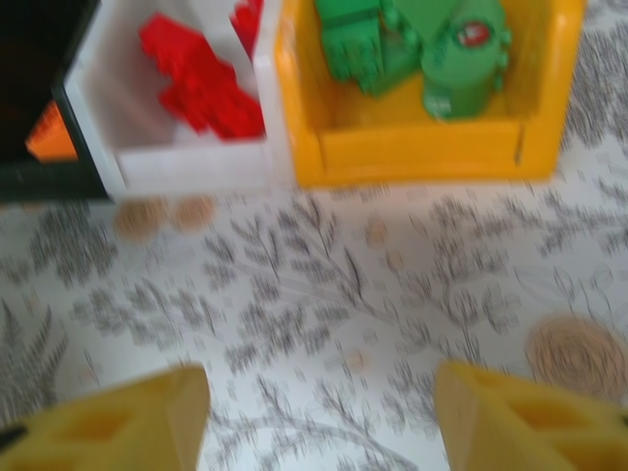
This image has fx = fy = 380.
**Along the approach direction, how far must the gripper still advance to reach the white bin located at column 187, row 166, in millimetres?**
137

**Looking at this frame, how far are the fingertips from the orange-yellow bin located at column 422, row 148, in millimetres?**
122

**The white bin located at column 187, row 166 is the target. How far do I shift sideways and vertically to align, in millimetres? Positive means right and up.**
(-71, +17)

